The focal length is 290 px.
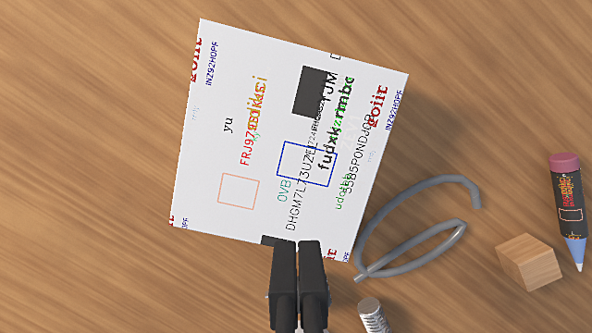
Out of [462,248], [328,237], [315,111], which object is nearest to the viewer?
[315,111]

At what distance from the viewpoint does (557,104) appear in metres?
0.216

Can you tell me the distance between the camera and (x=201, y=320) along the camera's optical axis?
256mm

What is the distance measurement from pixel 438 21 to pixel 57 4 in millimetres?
254

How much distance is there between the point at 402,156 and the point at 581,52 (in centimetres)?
14.2

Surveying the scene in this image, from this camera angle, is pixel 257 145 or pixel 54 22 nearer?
pixel 257 145

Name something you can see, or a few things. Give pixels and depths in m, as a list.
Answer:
- cube (528,261): 0.217 m
- box (281,140): 0.169 m
- marker (570,202): 0.220 m

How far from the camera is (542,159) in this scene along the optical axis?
0.226 metres

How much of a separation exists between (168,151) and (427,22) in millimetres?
204

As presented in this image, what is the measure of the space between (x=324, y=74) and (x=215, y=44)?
0.198ft

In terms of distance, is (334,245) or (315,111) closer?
(315,111)

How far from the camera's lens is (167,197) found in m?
0.227

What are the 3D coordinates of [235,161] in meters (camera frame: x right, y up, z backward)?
(-0.036, 0.003, -0.172)

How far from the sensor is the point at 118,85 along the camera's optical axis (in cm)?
20.5

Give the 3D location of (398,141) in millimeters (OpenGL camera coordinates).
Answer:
(77, 18, -220)

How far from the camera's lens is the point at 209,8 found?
0.194 m

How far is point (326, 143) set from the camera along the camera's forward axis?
17.0 centimetres

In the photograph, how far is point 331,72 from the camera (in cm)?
16.0
